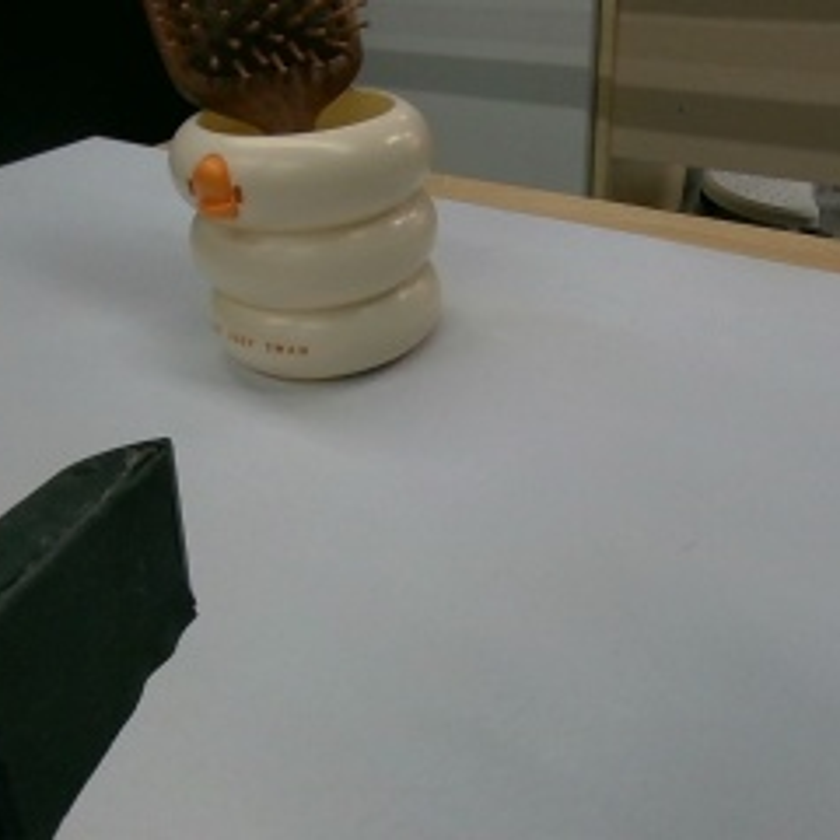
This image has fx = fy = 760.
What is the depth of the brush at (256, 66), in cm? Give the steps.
True span: about 7.4 cm
Endpoints: (166, 66), (358, 66)
Span in the image = 358 - 166 = 192 px
Distance from the camera = focal length * true span / span in the image = 760 * 7.4 / 192 = 29.3 cm
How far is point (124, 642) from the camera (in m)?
0.076
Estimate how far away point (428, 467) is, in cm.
27.2
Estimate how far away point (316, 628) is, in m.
0.216
